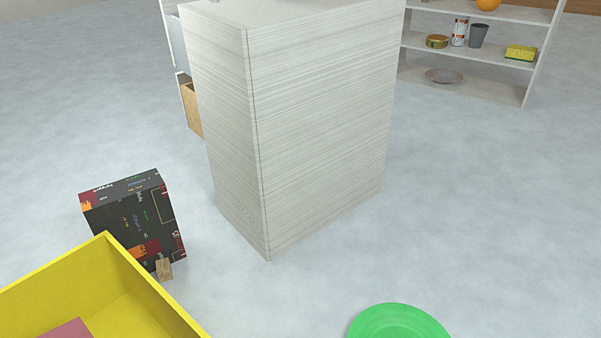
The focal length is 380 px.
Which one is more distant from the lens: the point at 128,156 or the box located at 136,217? the point at 128,156
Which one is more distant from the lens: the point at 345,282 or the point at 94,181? the point at 94,181
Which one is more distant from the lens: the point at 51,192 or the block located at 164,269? the point at 51,192
